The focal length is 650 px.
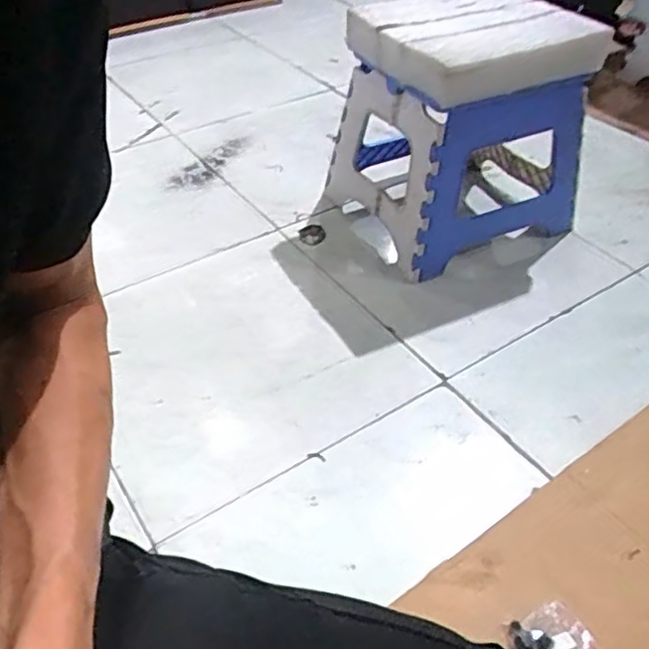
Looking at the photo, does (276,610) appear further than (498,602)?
No

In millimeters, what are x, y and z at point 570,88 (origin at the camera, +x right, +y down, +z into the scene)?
(342, -327, 903)

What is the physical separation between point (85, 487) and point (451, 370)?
58.4 cm

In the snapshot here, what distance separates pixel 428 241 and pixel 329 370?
0.787 feet

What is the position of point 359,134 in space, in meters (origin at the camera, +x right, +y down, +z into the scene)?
(0.053, -0.291, 0.990)

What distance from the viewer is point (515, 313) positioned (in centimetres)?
91.6

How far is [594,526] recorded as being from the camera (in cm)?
68.7

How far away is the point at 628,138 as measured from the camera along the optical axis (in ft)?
3.689

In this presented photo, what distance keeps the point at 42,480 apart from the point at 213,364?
530 millimetres

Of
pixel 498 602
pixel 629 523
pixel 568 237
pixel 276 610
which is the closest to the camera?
pixel 276 610

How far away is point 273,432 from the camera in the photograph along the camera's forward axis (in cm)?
77.4

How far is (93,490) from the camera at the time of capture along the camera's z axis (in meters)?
0.322

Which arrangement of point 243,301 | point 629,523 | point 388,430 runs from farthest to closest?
1. point 243,301
2. point 388,430
3. point 629,523

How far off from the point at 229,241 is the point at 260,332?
0.205 meters

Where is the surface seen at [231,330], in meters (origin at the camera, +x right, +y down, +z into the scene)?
(-0.126, 0.008, 0.872)

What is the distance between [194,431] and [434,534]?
0.971 feet

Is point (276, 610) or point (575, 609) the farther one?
point (575, 609)

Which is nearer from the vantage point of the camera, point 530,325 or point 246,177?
point 530,325

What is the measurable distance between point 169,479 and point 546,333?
538mm

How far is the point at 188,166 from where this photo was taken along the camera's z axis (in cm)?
115.0

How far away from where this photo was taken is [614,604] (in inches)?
25.15

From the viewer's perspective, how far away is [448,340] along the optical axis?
2.813ft

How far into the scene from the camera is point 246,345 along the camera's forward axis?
85.8 cm
